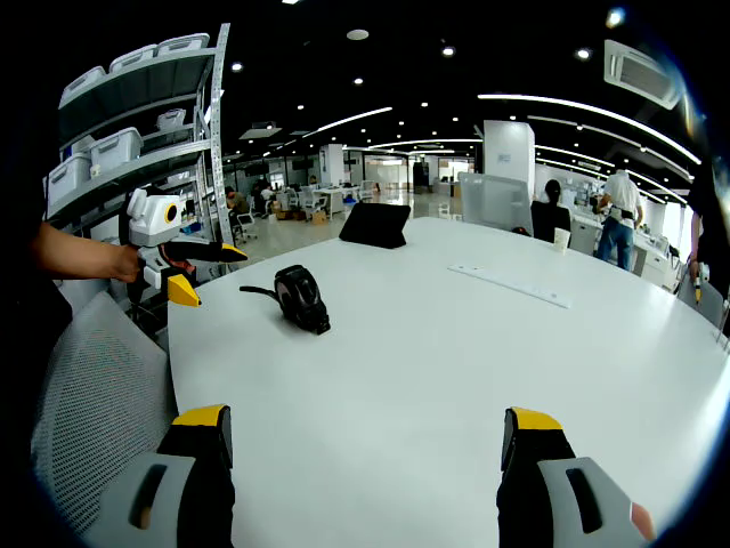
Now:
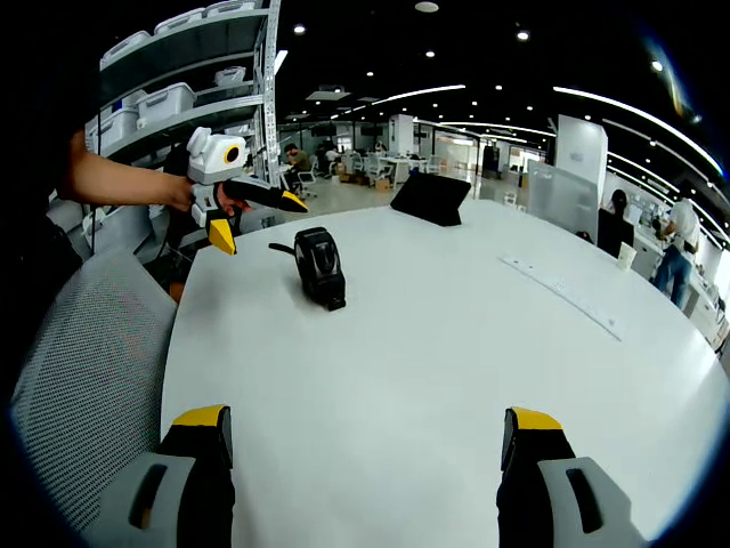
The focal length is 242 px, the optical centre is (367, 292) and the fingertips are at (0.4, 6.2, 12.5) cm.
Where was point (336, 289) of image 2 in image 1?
[319, 316]
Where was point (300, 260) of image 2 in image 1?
[283, 296]
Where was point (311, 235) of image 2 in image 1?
[293, 272]
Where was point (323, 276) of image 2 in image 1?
[308, 306]
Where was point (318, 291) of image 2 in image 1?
[305, 319]
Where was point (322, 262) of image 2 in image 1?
[306, 294]
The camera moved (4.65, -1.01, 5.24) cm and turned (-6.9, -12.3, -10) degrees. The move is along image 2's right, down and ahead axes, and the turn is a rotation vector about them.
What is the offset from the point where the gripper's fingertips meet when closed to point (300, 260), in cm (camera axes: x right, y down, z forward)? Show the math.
In image 1: (283, 296)
Lens distortion: small
Corrected for the turn = (283, 296) rotated by (6.9, 12.3, 10) degrees = (340, 258)
Shift in x = 340 - 300 = 40 px
Pixels from centre = 340 - 367 = -27 px
Depth = (focal length * move right - pixels from centre * move ahead) / shift = (242 * 4.65 - (-27) * 5.24) / 40 = (1125.3 - (-141.48)) / 40 = 1266.78 / 40 = 31.7 cm
Right of the camera ≈ -9.1 cm
Down from the camera ≈ -4.3 cm
From the fingertips = (right, down, depth) - fingertips = (-9.1, -4.3, 31.7) - (0.4, 6.2, 12.5) = (-9.5, -10.5, 19.2) cm
Between the fingers? no
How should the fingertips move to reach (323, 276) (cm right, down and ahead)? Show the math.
In image 1: (308, 306)
Lens distortion: small
Corrected for the turn = (308, 306) rotated by (6.9, 12.3, 10) degrees = (362, 271)
Shift in x = 362 - 323 = 39 px
Pixels from centre = 362 - 367 = -5 px
Depth = (focal length * move right - pixels from centre * move ahead) / shift = (242 * 4.65 - (-5) * 5.24) / 39 = (1125.3 - (-26.2)) / 39 = 1151.5 / 39 = 29.5 cm
Right of the camera = (x - centre x) * depth / focal length = (323 - 367) * 29.5 / 242 = -5.4 cm
Down from the camera = (y - centre y) * depth / focal length = (276 - 292) * 29.5 / 242 = -2.0 cm
From the fingertips = (right, down, depth) - fingertips = (-5.4, -2.0, 29.5) - (0.4, 6.2, 12.5) = (-5.8, -8.2, 17.0) cm
Between the fingers? no
